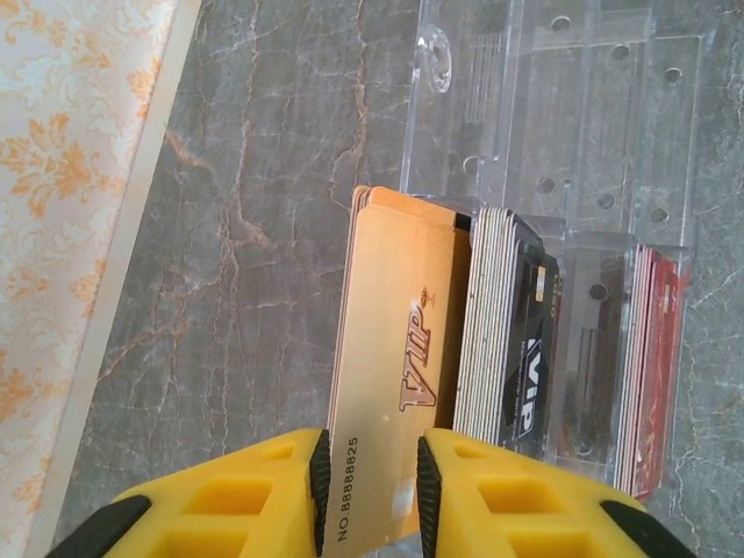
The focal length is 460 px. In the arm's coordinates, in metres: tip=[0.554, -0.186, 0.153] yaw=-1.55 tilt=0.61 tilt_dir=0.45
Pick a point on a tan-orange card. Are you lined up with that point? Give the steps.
Tan-orange card: pixel (409, 244)
Spot straight below the gripper: (398, 426)
Error right in the image ≈ 0.004 m
Error up in the image ≈ 0.046 m
Image right, in the arm's axes = (cos(yaw), sin(yaw)) = (cos(-1.55), sin(-1.55)) = (0.021, -1.000)
Image up, in the arm's axes = (-sin(yaw), cos(yaw)) = (1.000, 0.021)
Move = error right × image right + error up × image up = 0.004 × (0.021, -1.000) + 0.046 × (1.000, 0.021) = (0.046, -0.003) m
Target = tip + move = (0.554, -0.186) + (0.046, -0.003) = (0.600, -0.189) m
Length of the move = √(0.046² + (-0.003)²) = 0.046 m
Lined up (within 0.02 m)? 0.046 ≥ 0.02, so no
